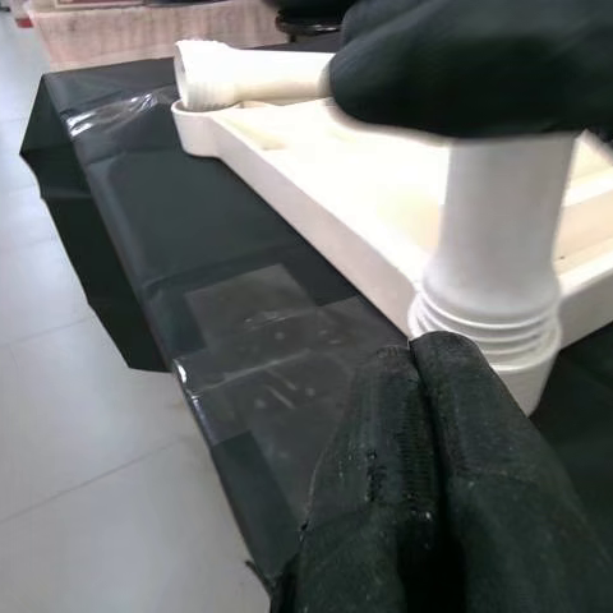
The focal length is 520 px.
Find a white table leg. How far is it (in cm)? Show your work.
Location: (492, 290)
Endpoints: (428, 265), (556, 274)
Apparent size = √((556 - 428)² + (274 - 265)²) = 128 px
True size ≈ 4.3 cm
Distance = focal length · true size / apparent size = 520 · 4.3 / 128 = 17.5 cm
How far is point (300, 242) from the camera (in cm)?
32.5
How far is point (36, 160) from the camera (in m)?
0.666
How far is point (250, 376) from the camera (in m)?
0.238
